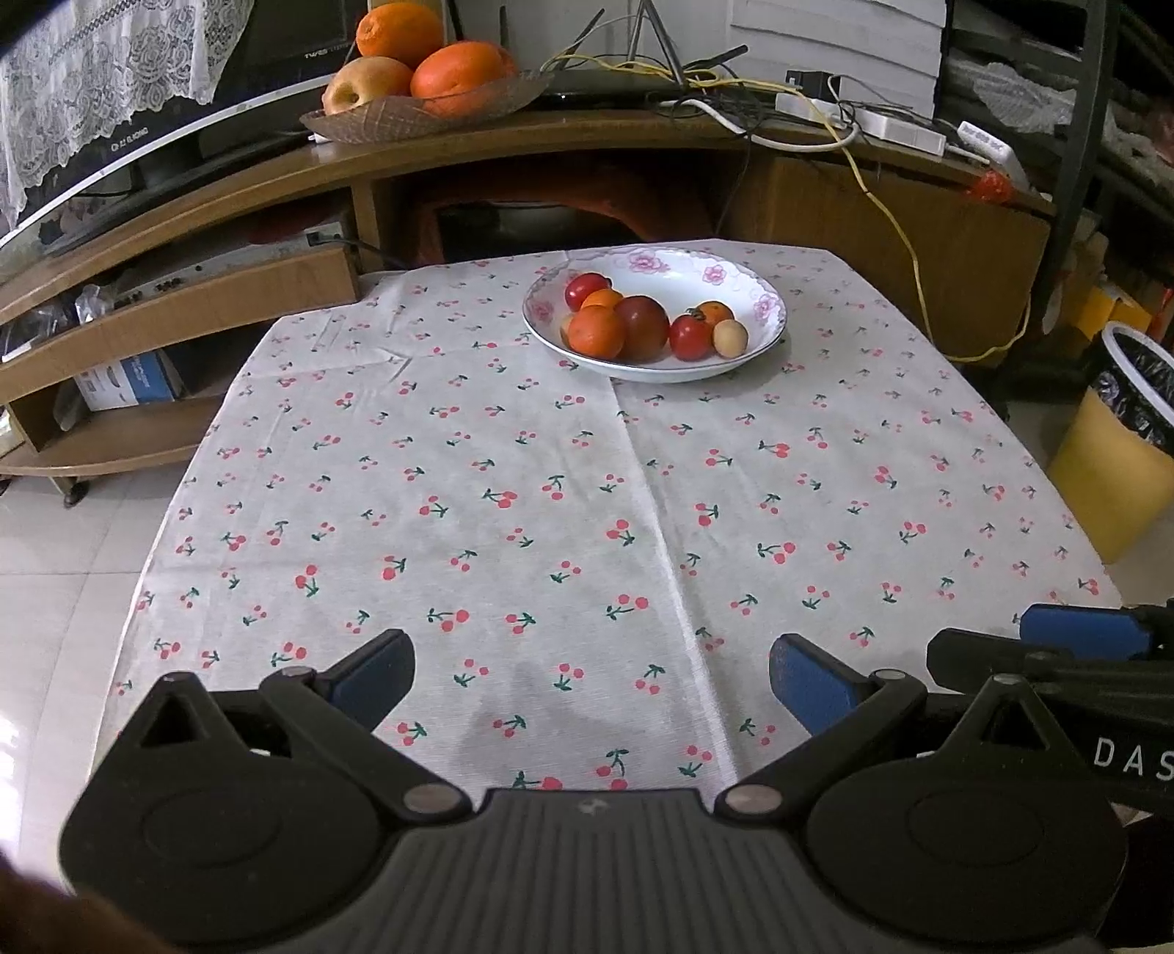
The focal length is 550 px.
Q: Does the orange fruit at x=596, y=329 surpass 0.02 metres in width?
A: yes
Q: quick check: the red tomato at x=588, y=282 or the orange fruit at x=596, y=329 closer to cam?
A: It's the orange fruit.
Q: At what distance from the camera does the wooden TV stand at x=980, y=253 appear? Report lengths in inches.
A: Approximately 20 inches.
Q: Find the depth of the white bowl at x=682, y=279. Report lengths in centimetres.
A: Depth: 42 centimetres.
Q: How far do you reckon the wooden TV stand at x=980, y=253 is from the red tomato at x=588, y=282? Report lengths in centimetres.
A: About 54 centimetres, straight-line.
